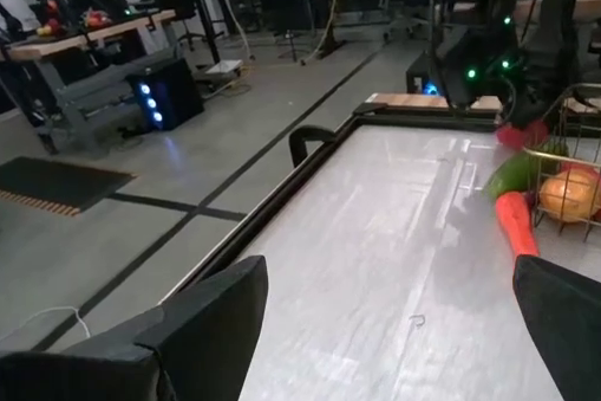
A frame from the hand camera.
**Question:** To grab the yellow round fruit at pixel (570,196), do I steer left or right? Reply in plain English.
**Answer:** Right, that's it.

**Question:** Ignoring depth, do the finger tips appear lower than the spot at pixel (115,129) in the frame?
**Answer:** Yes.

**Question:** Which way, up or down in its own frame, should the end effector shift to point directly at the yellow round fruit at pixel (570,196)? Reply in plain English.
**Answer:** Move the gripper down.

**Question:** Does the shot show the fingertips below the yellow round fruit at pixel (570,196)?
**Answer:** Yes.

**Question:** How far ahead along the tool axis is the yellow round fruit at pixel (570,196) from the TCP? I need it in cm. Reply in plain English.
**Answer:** Approx. 33.1 centimetres.

